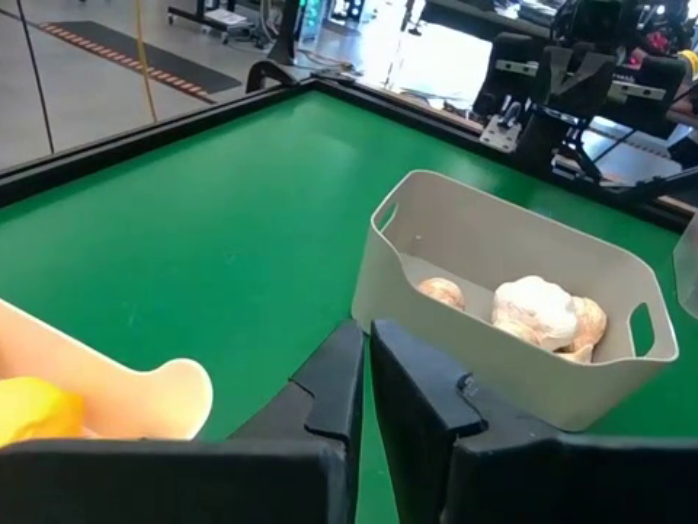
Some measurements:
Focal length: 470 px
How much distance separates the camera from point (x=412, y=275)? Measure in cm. about 41.2 centimetres
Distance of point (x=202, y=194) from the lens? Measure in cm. about 43.4 centimetres
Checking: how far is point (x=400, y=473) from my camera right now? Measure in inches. about 3.4 inches
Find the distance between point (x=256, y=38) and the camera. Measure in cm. about 470.7 centimetres
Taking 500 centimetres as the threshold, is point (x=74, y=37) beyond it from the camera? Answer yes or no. no
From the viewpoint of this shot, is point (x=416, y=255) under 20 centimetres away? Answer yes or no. no
